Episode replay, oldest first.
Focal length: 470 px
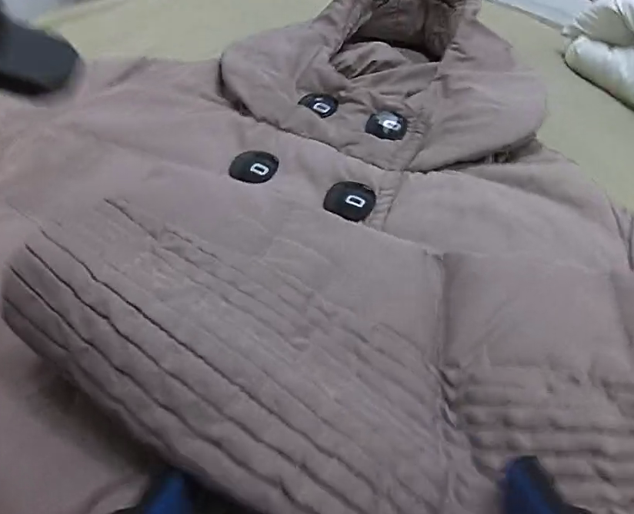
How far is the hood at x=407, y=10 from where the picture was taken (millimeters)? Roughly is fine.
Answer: 502
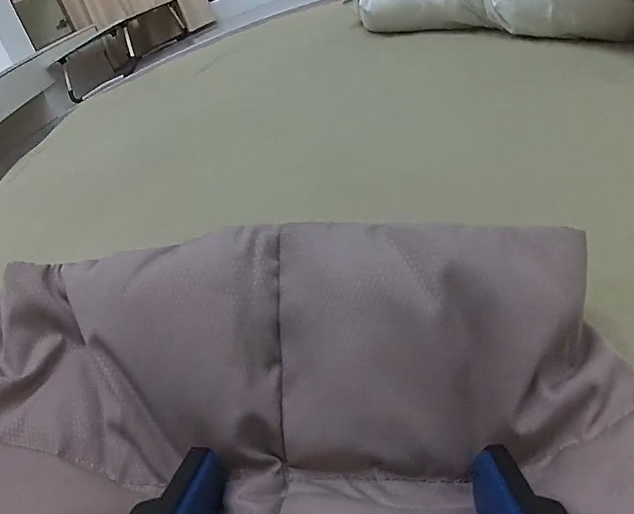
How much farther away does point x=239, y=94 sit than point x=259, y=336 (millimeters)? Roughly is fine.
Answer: 486
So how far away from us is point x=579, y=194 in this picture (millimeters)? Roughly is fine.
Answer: 226
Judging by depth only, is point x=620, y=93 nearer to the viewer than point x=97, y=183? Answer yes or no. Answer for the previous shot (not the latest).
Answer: No
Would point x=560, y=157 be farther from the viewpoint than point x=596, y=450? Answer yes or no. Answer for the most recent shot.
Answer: Yes
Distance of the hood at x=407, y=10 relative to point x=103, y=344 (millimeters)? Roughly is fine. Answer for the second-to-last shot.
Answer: 524
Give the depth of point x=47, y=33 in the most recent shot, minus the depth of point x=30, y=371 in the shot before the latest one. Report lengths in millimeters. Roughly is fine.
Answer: 2088
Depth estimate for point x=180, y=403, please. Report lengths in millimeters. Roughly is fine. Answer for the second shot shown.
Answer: 127
